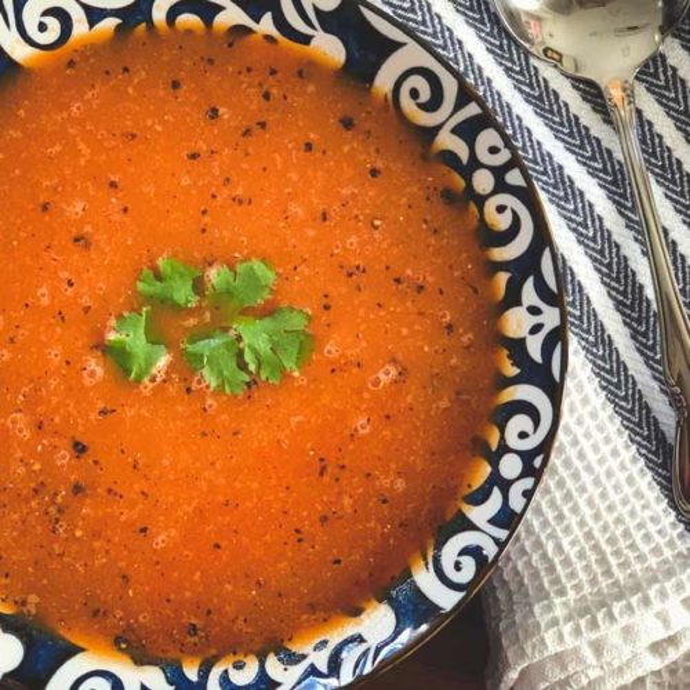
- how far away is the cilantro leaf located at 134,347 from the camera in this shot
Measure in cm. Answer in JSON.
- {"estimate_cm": 44.8}
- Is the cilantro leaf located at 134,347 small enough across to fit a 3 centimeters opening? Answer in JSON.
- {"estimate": true}
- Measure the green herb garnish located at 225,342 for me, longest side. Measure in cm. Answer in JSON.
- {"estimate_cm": 5.4}
